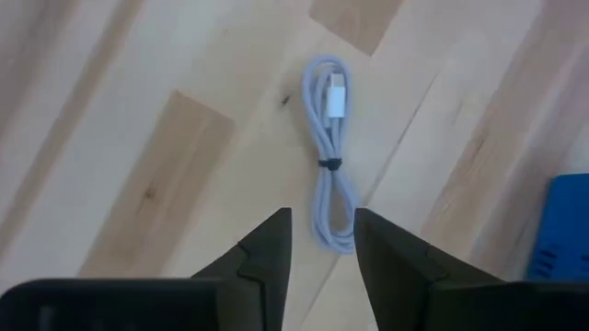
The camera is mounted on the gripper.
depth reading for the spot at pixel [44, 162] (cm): 15.5
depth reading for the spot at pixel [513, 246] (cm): 21.7
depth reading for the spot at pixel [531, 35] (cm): 20.2
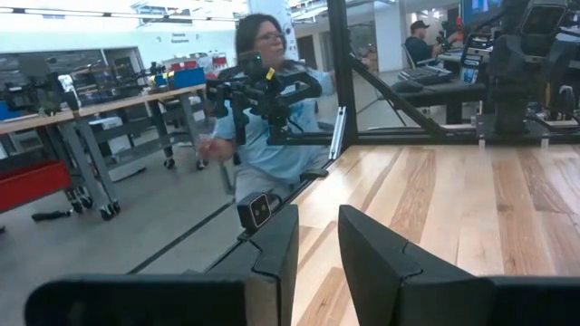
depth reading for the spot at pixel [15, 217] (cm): 294.4
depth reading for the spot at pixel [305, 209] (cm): 51.4
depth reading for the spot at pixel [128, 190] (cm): 312.1
